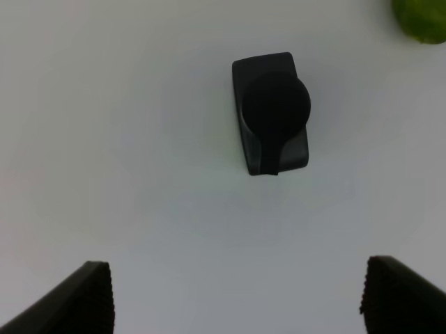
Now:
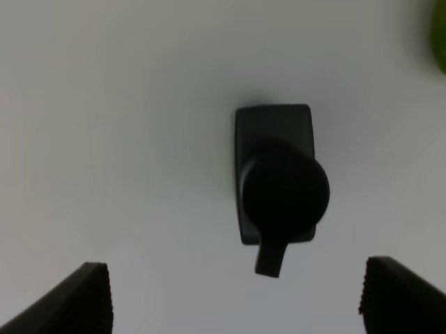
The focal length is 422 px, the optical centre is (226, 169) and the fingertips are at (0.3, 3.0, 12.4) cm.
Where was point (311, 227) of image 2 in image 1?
[302, 131]
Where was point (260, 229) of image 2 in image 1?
[259, 137]
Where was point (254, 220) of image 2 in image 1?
[252, 128]
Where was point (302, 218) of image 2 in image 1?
[293, 116]
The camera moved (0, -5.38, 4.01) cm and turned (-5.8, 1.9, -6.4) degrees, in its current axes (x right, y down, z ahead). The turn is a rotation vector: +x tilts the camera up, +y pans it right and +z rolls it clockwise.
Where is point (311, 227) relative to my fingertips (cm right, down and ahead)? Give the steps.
In image 1: (302, 131)
Lens distortion: small
Without the rotation = (302, 131) rotated by (5.8, -1.9, 6.4) degrees = (295, 96)
Disparity in y = 96 - 227 = -131 px
Pixels from centre = 96 - 169 = -73 px
Depth = (focal length * move down - pixels from centre * move ahead) / disparity = (422 * (-5.38) - (-73) * 4.01) / (-131) = (-2270.36 - (-292.73)) / (-131) = -1977.63 / (-131) = 15.1 cm
Right of the camera = (x - centre x) * depth / focal length = (311 - 226) * 15.1 / 422 = 3.0 cm
Down from the camera = (y - centre y) * depth / focal length = (227 - 169) * 15.1 / 422 = 2.1 cm
From the fingertips = (right, down, depth) - fingertips = (3.0, 2.1, 15.1) - (0.3, 3.0, 12.4) = (2.7, -0.9, 2.7) cm
If I closed now, would that point be between the fingertips? no
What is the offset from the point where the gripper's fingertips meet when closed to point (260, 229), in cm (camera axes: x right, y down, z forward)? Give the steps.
In image 1: (259, 137)
Lens distortion: small
Without the rotation = (259, 137) rotated by (5.8, -1.9, 6.4) degrees = (251, 97)
Disparity in y = 97 - 229 = -132 px
Pixels from centre = 97 - 169 = -72 px
Depth = (focal length * move down - pixels from centre * move ahead) / disparity = (422 * (-5.38) - (-72) * 4.01) / (-132) = (-2270.36 - (-288.72)) / (-132) = -1981.64 / (-132) = 15.0 cm
Right of the camera = (x - centre x) * depth / focal length = (260 - 226) * 15.0 / 422 = 1.2 cm
Down from the camera = (y - centre y) * depth / focal length = (229 - 169) * 15.0 / 422 = 2.1 cm
From the fingertips = (right, down, depth) - fingertips = (1.2, 2.1, 15.0) - (0.3, 3.0, 12.4) = (0.9, -0.9, 2.6) cm
If I closed now, would that point be between the fingertips? no
